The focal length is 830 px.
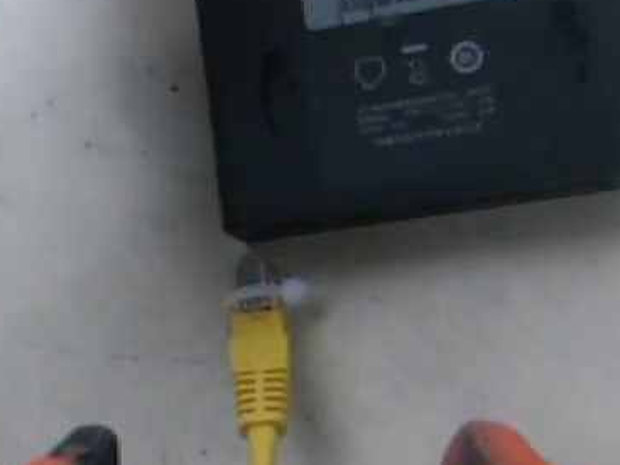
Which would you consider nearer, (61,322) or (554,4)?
(554,4)

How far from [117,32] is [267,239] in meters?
0.060

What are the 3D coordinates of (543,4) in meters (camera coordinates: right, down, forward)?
(0.044, -0.043, 0.159)

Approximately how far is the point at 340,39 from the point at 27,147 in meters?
0.078

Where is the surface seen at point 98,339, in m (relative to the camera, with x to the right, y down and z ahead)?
(-0.046, 0.023, 0.182)

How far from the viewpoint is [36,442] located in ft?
0.591

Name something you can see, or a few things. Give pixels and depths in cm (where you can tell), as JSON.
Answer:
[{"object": "stiffer yellow boot", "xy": [261, 376], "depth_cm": 15.7}, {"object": "clear plug", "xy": [254, 293]}]

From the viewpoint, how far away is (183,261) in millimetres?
182

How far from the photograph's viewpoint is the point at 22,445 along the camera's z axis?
18.0 cm

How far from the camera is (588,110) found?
0.155 metres

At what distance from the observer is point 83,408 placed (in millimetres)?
180

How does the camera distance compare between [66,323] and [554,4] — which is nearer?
[554,4]

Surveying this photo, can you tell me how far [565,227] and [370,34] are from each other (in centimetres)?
5.7

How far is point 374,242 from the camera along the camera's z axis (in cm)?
17.9

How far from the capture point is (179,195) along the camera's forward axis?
0.185 m

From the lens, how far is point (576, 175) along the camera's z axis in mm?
154

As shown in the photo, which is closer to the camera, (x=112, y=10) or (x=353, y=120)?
(x=353, y=120)
